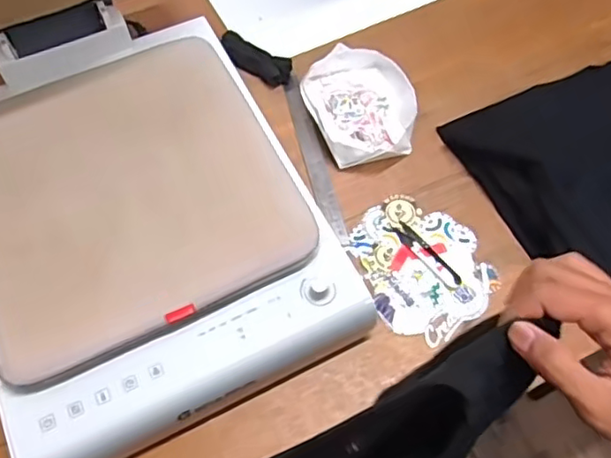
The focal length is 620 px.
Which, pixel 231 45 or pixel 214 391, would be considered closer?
pixel 214 391

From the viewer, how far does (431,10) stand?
3.698ft

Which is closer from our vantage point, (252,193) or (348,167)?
(252,193)

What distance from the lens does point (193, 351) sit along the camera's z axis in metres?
0.71

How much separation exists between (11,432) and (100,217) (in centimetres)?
25.3

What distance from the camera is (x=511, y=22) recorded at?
1076 mm

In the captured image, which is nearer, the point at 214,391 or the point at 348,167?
the point at 214,391

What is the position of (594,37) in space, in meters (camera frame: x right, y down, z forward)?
(0.481, -0.319, 1.015)

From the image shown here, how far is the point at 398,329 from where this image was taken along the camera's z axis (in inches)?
31.21

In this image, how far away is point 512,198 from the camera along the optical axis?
84.3 cm

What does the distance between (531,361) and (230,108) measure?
1.841ft

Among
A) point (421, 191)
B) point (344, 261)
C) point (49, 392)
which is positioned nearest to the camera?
point (49, 392)

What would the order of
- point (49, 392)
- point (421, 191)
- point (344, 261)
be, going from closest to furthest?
point (49, 392)
point (344, 261)
point (421, 191)

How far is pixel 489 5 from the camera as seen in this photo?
110.8cm

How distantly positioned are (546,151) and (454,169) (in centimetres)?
12.9

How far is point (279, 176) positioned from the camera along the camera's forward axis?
2.576 ft

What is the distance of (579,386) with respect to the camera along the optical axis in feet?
1.10

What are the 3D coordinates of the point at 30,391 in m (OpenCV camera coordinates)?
(-0.295, 0.174, 0.670)

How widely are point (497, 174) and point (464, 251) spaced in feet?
0.39

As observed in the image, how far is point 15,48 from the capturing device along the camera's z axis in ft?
2.84

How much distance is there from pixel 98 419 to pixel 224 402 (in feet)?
0.45

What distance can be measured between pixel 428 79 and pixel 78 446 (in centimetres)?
75.1

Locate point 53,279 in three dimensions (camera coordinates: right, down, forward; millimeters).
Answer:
(-291, 58, 717)
